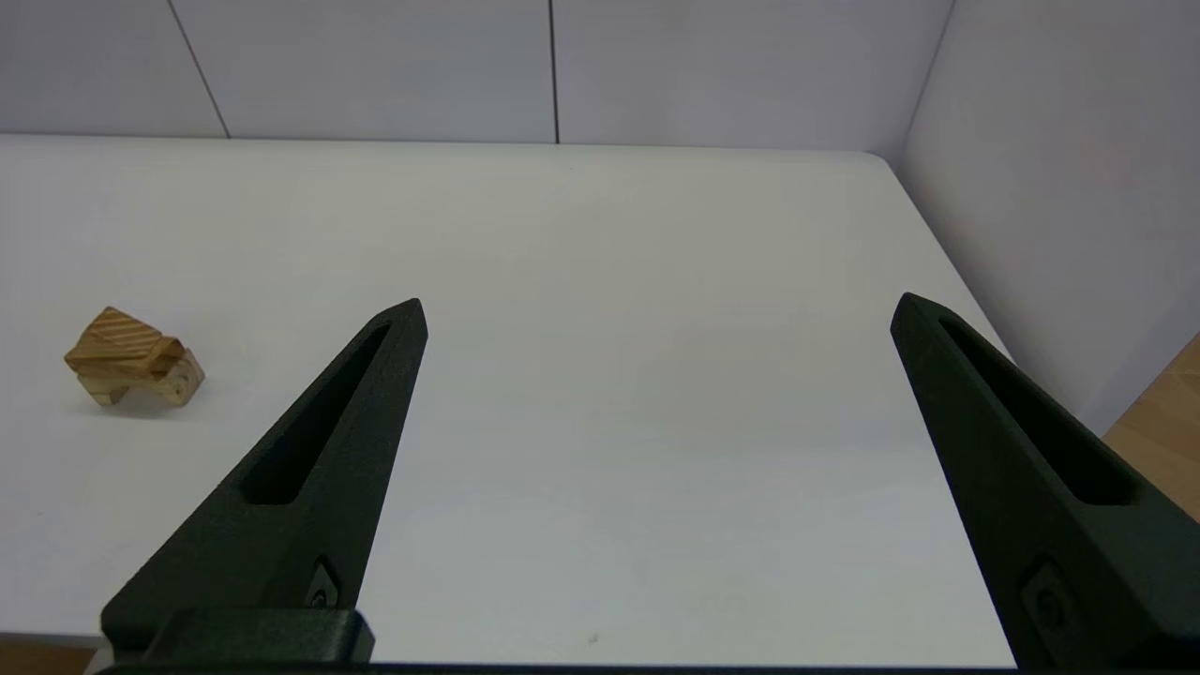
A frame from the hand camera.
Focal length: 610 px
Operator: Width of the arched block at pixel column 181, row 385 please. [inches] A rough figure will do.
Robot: Approximately 3 in.
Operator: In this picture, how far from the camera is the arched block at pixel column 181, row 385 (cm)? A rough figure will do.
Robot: Close to 43 cm.
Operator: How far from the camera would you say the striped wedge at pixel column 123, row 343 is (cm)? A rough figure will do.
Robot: 41 cm from the camera.
